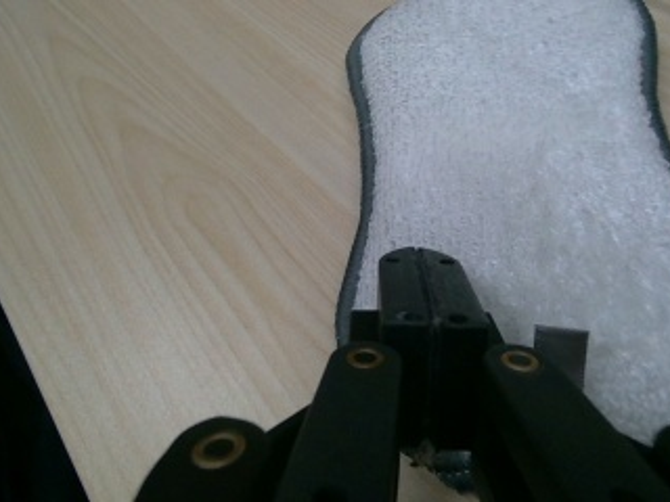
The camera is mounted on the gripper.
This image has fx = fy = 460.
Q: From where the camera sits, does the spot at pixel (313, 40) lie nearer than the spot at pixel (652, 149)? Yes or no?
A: No
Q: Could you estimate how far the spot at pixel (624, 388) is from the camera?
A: 10.0 cm
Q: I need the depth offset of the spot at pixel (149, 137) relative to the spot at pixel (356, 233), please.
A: 4.3 cm
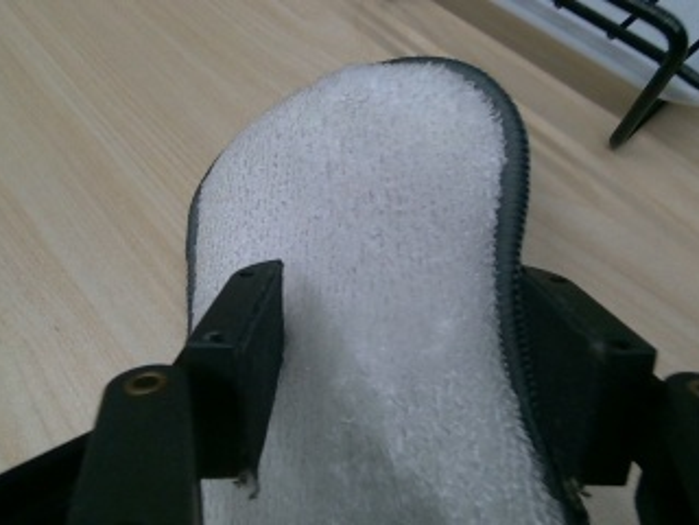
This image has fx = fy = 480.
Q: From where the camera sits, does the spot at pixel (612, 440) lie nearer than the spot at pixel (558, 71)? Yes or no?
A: Yes
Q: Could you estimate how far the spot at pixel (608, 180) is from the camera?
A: 14.9 cm
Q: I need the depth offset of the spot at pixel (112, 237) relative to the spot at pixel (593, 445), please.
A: 8.1 cm
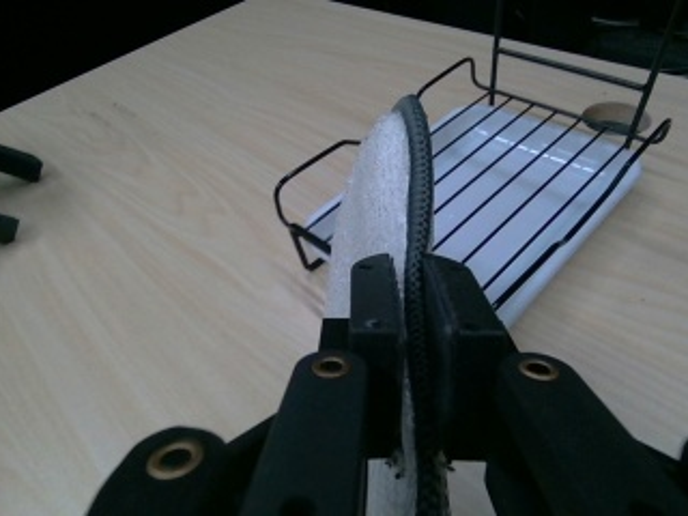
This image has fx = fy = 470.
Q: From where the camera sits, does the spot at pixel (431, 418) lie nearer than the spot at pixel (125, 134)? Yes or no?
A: Yes
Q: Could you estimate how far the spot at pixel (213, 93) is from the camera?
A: 48.1 cm
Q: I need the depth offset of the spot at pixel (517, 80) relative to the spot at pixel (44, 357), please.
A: 11.8 cm
